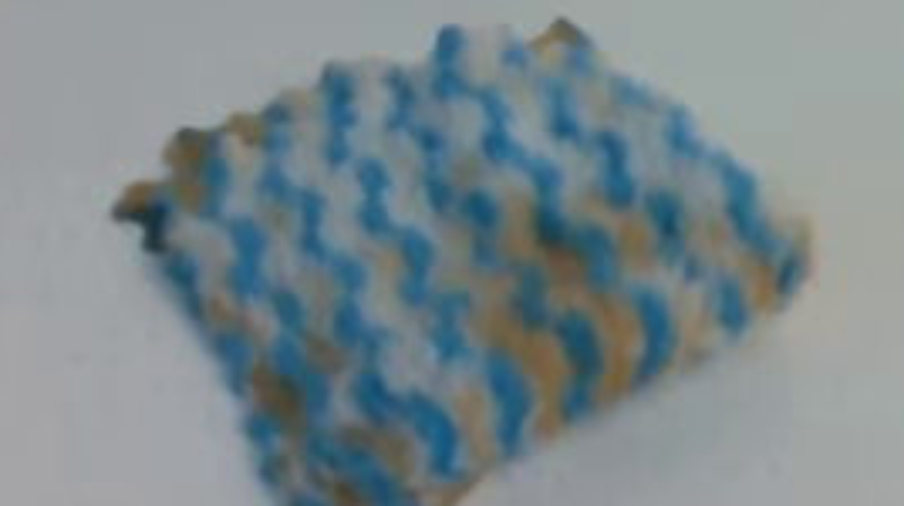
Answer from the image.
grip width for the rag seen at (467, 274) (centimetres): 9
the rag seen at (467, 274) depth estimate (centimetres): 35
